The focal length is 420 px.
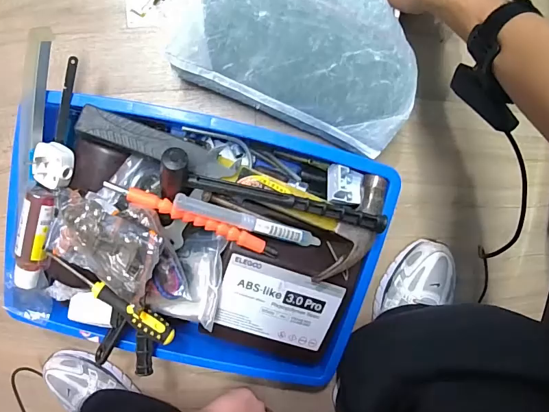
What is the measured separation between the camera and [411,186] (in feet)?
1.815

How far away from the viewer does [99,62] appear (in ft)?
1.567

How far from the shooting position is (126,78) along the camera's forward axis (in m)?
0.488

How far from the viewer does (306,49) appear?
0.409 m

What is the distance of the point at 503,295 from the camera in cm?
60.3

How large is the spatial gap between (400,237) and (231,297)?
25.6cm

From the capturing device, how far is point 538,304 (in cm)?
61.8

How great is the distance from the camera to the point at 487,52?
0.946 feet

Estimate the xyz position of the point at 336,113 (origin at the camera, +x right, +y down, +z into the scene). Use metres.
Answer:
(0.070, -0.102, 0.452)

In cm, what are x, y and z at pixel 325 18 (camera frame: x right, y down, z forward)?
(5.6, -18.8, 39.3)

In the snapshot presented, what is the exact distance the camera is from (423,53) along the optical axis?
51.6 cm

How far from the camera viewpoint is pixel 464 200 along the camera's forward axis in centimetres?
56.9

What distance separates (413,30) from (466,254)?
32.5 centimetres

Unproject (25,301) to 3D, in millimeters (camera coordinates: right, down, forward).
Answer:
(-310, 117, 453)

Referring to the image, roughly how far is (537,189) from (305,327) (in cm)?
43.4
